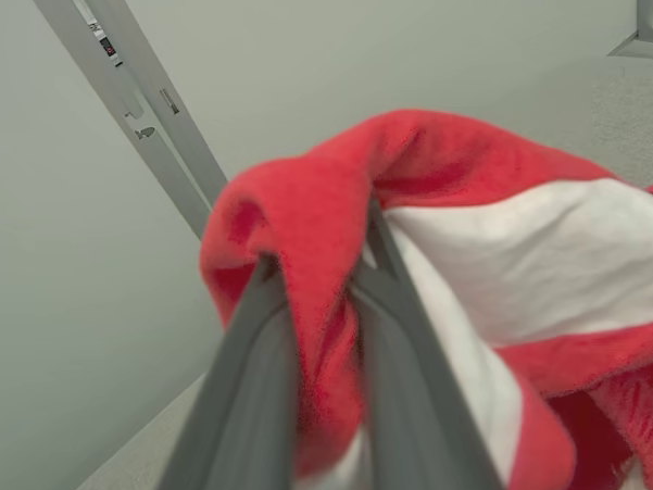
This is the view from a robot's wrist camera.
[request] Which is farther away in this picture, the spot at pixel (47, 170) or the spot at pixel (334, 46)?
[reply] The spot at pixel (334, 46).
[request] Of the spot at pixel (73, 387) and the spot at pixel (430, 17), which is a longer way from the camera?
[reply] The spot at pixel (430, 17).
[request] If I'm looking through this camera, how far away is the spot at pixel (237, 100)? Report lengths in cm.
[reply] 66.8 cm.
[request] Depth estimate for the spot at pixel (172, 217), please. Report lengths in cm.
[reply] 68.0 cm.
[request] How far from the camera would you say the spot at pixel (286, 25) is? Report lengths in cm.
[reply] 66.2 cm.
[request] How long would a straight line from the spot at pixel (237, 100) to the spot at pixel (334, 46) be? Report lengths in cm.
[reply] 16.6 cm.
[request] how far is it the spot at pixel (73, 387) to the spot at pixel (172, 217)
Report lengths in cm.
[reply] 24.9 cm.
